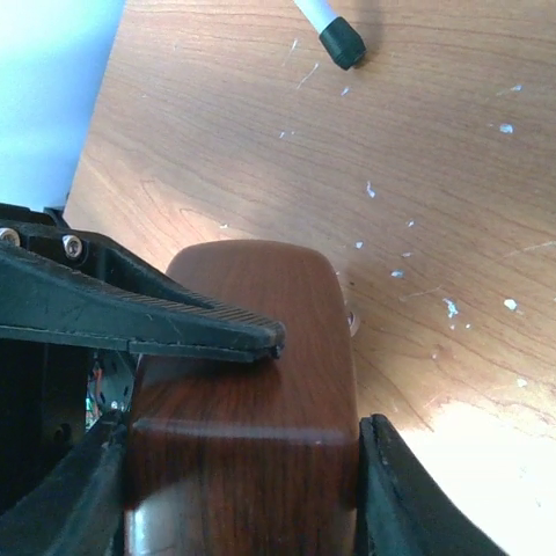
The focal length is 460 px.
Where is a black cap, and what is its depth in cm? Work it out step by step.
Location: (343, 43)
Edges: (327, 26), (358, 60)
Apparent span = sqrt((358 - 327)**2 + (60 - 26)**2) = 46 px
Real span ~ 2.6 cm
Depth = focal length * real span / apparent span = 460 * 2.6 / 46 = 26.0 cm
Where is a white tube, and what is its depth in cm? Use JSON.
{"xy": [322, 17], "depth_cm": 25.9}
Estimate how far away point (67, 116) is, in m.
0.654
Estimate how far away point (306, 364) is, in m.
0.094
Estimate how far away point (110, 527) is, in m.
0.078
